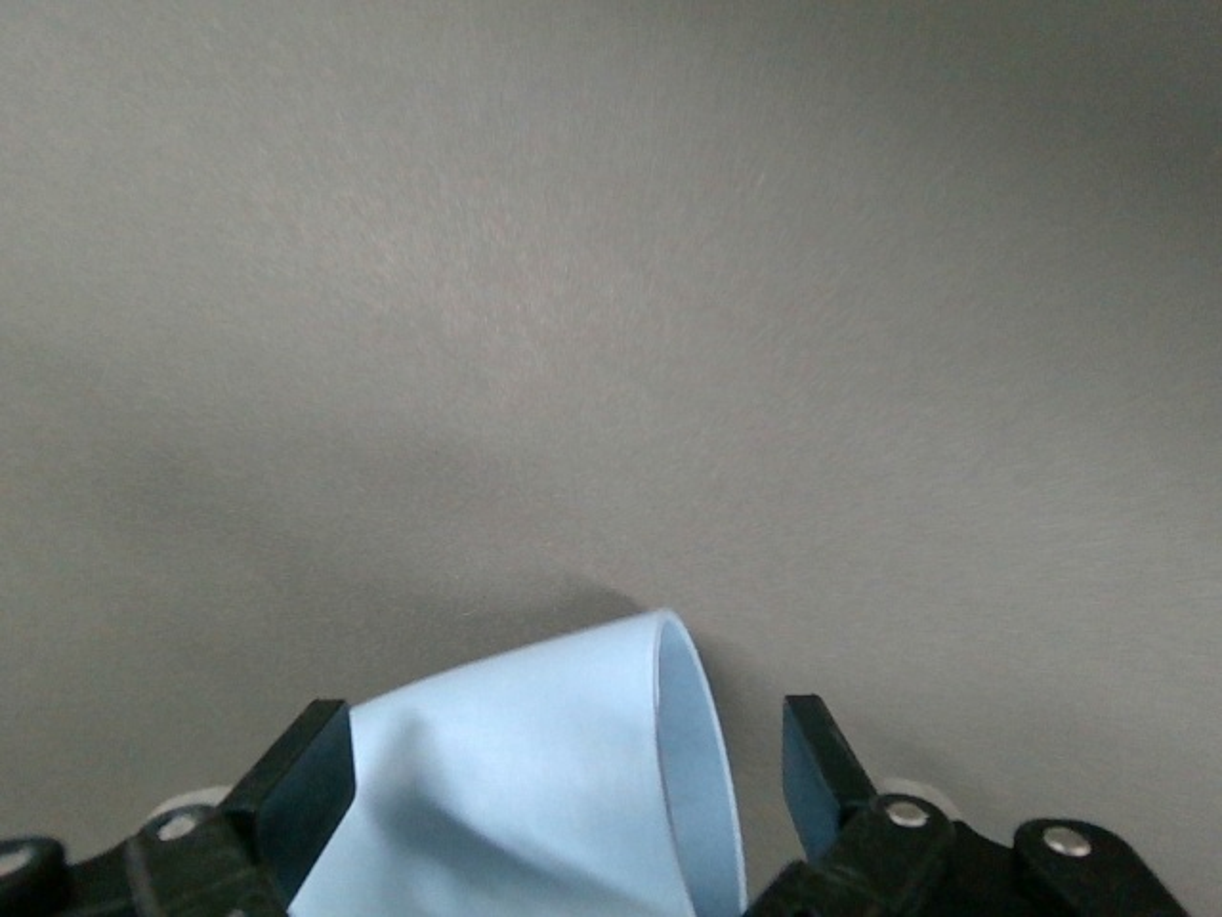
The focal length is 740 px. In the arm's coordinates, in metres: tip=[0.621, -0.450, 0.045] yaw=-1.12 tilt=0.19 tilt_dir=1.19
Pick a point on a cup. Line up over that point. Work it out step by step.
Cup: pixel (516, 791)
Where the gripper would land: (570, 746)
Offset right in the picture ~ -0.007 m
Offset up in the picture ~ -0.002 m
Picture right, in the arm's axes = (cos(yaw), sin(yaw)) = (cos(-1.12), sin(-1.12)) = (0.436, -0.900)
Picture up, in the arm's axes = (-sin(yaw), cos(yaw)) = (0.900, 0.436)
Move = offset right * picture right + offset up * picture up = -0.007 * (0.436, -0.900) + (-0.002) * (0.900, 0.436) = (-0.005, 0.005) m
Target = tip + move = (0.621, -0.450) + (-0.005, 0.005) = (0.616, -0.445) m
Distance to move = sqrt((-0.005)**2 + 0.005**2) = 0.007 m
Lined up before moving (within 0.02 m)? 0.007 < 0.02, so yes
